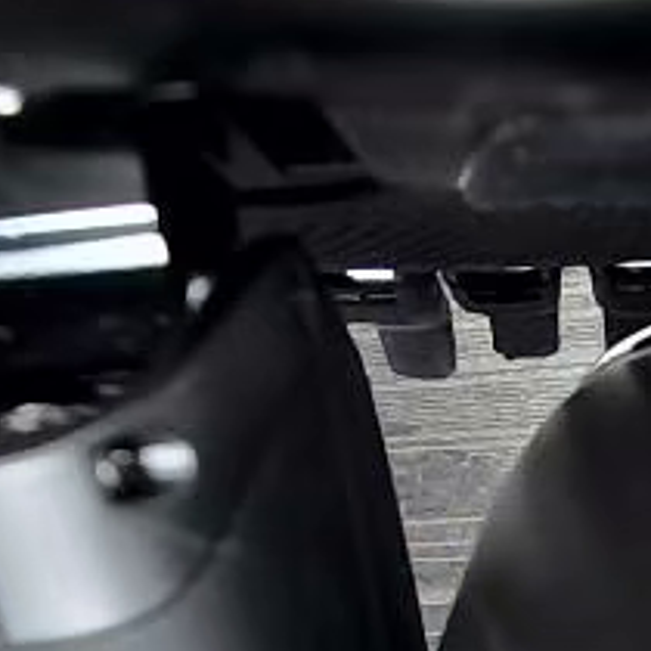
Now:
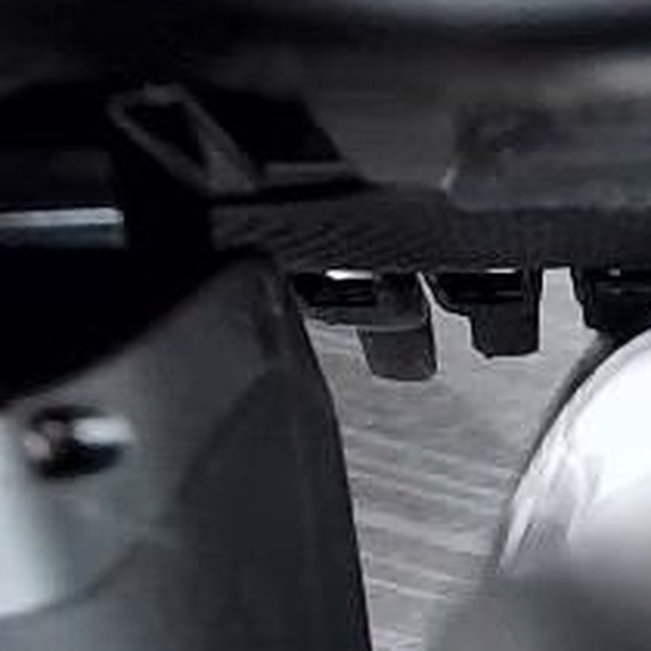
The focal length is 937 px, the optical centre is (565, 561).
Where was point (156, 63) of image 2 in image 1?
on the gripper
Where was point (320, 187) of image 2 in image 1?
on the gripper
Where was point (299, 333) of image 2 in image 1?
on the gripper
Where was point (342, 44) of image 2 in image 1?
on the gripper
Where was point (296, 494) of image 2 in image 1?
on the gripper
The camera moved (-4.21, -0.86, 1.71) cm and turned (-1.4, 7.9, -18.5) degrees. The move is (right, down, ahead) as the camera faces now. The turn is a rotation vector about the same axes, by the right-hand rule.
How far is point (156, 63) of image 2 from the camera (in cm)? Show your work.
Match in image 1: it moves with the camera, so can't triangulate
Depth ≈ 5.1 cm
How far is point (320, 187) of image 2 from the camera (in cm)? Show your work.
Match in image 1: it moves with the camera, so can't triangulate
Depth ≈ 6.2 cm
